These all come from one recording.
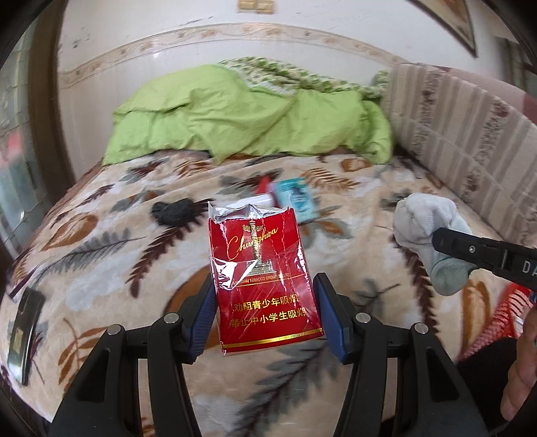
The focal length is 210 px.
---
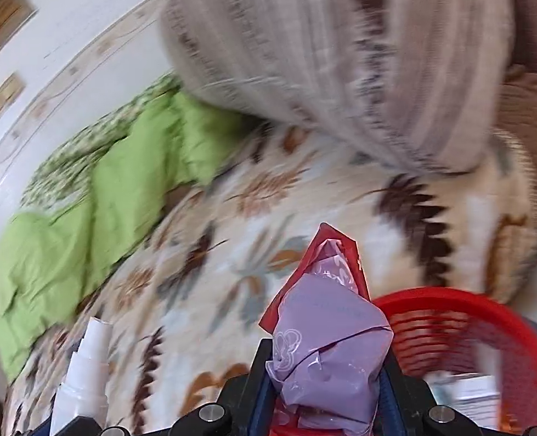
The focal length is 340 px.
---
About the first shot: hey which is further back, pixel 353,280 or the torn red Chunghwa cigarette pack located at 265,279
Pixel 353,280.
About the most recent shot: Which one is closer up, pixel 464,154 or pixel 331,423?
Pixel 331,423.
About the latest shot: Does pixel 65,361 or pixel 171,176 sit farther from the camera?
Pixel 171,176.
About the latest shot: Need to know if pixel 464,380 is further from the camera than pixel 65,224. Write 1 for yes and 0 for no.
0
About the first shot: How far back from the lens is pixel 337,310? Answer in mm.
80mm.
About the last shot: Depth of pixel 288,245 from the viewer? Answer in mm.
400mm.
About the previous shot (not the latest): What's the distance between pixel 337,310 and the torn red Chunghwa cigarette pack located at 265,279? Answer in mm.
41mm.
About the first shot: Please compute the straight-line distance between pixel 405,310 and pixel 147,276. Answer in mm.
322mm.
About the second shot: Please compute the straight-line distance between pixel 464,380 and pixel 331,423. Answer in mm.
172mm.
